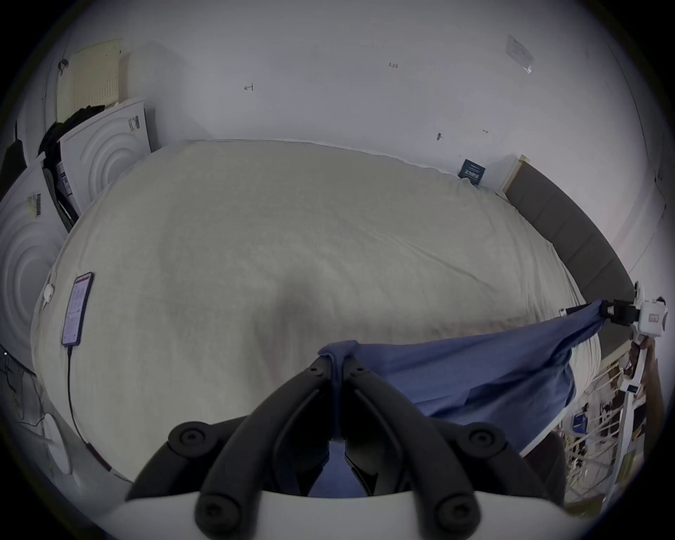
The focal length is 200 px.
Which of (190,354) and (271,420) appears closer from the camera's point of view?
(271,420)

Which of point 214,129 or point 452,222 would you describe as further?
point 214,129

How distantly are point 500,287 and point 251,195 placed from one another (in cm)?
62.6

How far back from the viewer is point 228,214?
356 millimetres

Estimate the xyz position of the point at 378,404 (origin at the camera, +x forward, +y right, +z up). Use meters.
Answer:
(0.063, 0.015, -0.050)

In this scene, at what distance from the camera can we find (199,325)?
0.721 ft

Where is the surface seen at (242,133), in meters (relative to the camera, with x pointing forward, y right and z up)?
(0.792, -0.489, 0.704)

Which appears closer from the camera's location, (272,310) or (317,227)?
(272,310)

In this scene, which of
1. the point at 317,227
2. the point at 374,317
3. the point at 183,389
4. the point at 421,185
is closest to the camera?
the point at 183,389

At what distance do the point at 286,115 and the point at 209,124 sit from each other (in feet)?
1.433

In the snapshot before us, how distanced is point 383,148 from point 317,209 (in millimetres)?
739

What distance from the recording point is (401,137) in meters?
0.839

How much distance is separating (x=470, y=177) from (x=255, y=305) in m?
1.328

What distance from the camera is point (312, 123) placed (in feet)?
2.587

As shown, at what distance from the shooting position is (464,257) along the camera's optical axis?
41.1 cm

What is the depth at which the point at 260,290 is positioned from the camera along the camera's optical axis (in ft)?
0.891

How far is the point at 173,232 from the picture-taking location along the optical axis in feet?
0.991

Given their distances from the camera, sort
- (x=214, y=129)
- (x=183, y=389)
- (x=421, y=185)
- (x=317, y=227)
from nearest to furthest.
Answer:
(x=183, y=389)
(x=317, y=227)
(x=421, y=185)
(x=214, y=129)

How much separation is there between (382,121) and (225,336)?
1050 millimetres

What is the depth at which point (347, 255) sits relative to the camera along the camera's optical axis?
342 millimetres

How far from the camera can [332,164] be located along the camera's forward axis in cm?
59.6

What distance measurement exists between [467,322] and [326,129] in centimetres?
97.7

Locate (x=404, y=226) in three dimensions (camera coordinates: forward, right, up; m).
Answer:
(0.430, 0.151, 0.100)
